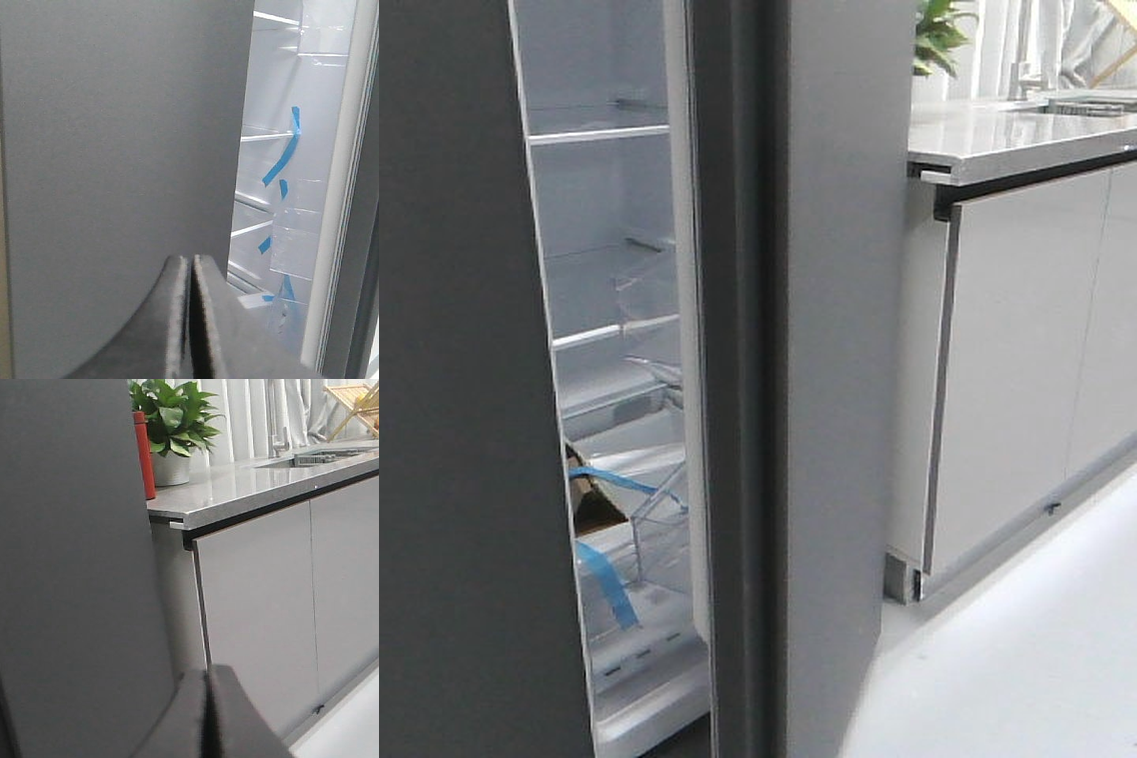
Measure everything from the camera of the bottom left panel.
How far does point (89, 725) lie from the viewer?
32.70 inches

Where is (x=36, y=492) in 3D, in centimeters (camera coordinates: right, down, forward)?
(-23.3, -11.7, 72.8)

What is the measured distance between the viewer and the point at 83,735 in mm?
821

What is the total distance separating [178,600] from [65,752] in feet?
1.435

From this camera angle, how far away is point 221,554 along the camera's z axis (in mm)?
1136

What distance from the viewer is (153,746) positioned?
7.8 cm

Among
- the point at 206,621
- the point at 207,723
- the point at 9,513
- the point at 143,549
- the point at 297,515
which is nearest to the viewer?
the point at 207,723

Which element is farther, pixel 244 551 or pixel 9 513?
pixel 244 551

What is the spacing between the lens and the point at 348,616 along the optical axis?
5.432ft

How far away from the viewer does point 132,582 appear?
2.946 feet

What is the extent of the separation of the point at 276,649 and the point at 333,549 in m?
0.410

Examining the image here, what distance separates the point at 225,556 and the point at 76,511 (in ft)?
1.517

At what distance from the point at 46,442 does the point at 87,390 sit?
119 millimetres

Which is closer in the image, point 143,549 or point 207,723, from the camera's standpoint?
point 207,723

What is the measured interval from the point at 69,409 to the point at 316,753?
1.360 metres

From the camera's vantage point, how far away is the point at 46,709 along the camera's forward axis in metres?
0.757

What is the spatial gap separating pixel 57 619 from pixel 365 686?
1.617 metres

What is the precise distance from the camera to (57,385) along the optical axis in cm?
74.2

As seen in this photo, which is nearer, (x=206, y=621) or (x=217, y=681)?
(x=217, y=681)

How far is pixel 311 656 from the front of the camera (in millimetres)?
1516

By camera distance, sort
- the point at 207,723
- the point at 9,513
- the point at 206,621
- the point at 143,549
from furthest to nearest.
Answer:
the point at 206,621 → the point at 143,549 → the point at 9,513 → the point at 207,723

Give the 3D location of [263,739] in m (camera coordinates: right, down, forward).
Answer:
(0.013, 0.029, 0.080)

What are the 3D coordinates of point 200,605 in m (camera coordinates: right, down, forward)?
(0.025, 0.087, 1.092)
